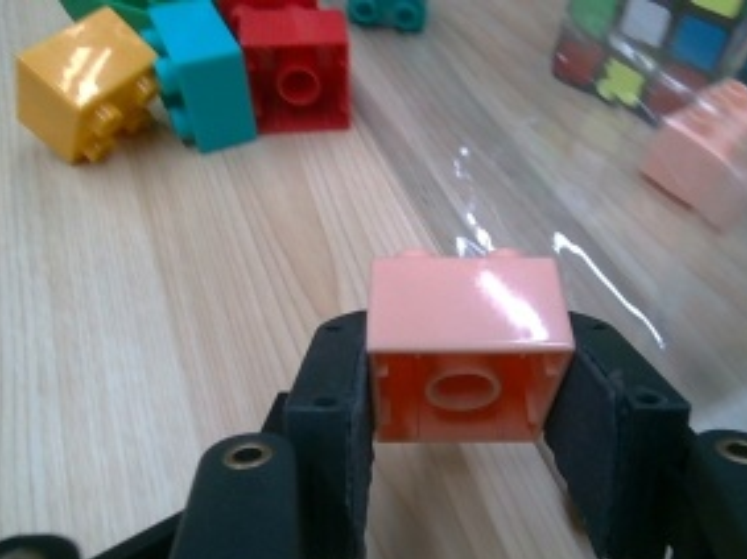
- width of the pink brick in scene: 30 mm
